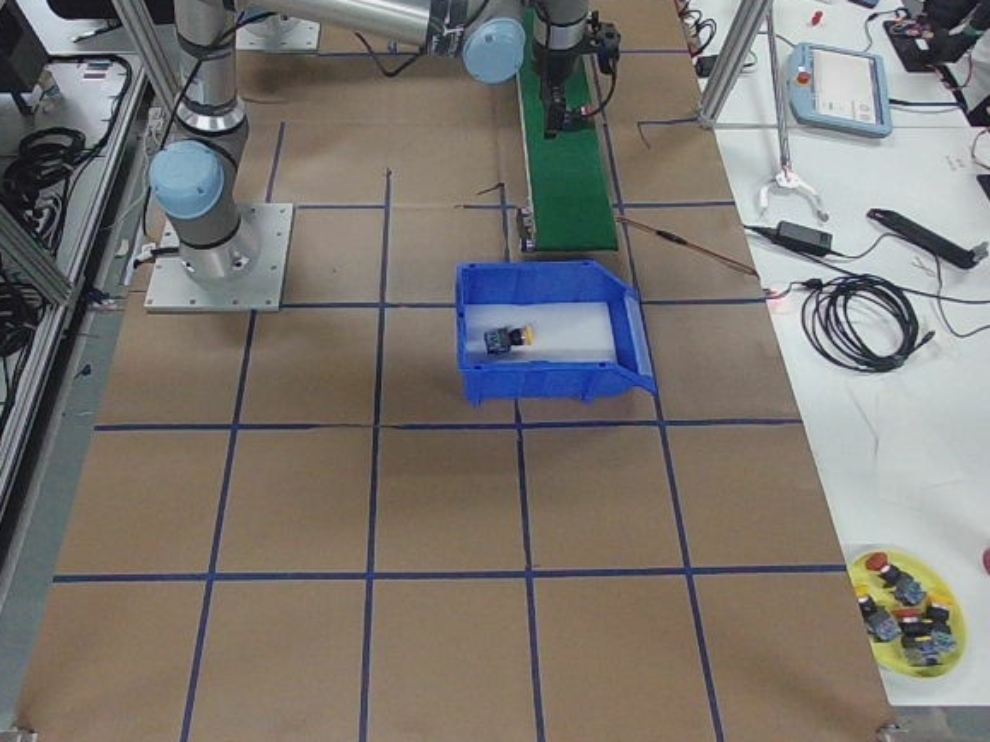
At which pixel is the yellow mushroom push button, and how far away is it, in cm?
(498, 341), 107.9 cm
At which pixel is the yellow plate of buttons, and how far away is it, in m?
(912, 614), 0.948 m
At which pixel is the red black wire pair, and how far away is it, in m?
(667, 236), 1.249 m
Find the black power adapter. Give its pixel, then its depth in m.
(790, 235), 1.327 m
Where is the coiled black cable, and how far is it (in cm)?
(864, 322), 123.7 cm
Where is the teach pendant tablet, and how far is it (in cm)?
(828, 88), 152.2 cm
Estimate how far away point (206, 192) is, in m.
1.028
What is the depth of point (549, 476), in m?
1.016
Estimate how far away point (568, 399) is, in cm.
108.3
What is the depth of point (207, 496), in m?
1.004
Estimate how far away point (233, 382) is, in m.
1.105
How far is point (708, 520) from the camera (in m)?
0.979
